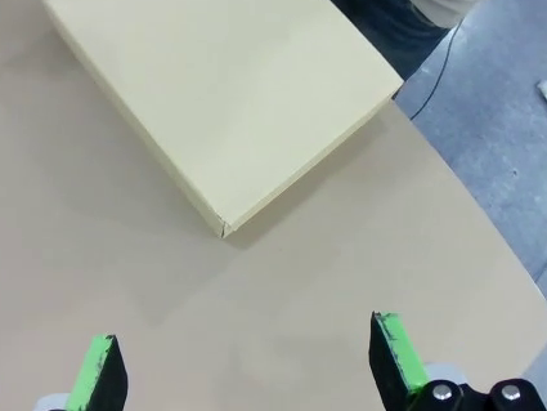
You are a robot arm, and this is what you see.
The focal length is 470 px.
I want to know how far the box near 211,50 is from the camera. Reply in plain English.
Seen from the camera, the box near 211,50 lies at a depth of 39.9 cm.
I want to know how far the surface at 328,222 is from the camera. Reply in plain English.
Seen from the camera, the surface at 328,222 lies at a depth of 51.2 cm.
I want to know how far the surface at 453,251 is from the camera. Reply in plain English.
Seen from the camera, the surface at 453,251 lies at a depth of 52.7 cm.
